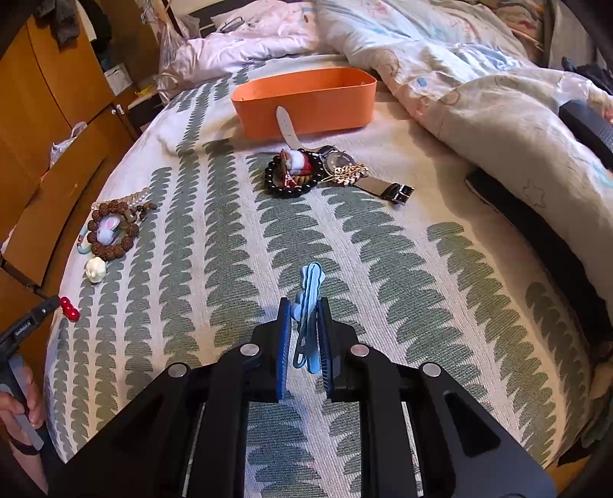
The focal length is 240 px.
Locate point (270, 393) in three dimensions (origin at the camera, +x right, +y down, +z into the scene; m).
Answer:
(-0.010, 0.046, 0.064)

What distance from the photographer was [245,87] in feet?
1.058

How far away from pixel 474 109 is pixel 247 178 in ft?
0.938

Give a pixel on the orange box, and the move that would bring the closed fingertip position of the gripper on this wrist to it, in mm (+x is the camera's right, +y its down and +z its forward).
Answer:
[307, 102], offset (4, -210, 121)

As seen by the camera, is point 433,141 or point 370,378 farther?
point 433,141

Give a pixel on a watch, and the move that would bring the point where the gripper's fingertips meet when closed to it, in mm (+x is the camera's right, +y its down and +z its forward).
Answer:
(341, 157), offset (41, -132, 115)

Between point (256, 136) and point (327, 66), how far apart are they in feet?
1.493

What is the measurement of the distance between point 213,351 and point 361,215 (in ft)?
0.549

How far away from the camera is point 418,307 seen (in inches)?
5.96

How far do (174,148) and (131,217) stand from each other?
0.583 ft

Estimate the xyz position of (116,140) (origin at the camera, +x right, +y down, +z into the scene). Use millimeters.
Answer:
(-1229, -694, 1086)

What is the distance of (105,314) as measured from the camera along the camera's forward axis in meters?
0.208

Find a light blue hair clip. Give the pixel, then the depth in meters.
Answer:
[308,307], 0.119 meters

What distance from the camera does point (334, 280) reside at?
0.564 feet

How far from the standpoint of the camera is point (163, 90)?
28.82 inches

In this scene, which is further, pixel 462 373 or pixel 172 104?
pixel 172 104

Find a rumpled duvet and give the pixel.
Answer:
[479, 77]

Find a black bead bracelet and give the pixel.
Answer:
(291, 176)

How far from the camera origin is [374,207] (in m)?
0.207

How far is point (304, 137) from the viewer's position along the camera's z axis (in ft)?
1.012

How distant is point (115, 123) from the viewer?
1048mm

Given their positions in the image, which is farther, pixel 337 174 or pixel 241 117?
pixel 241 117
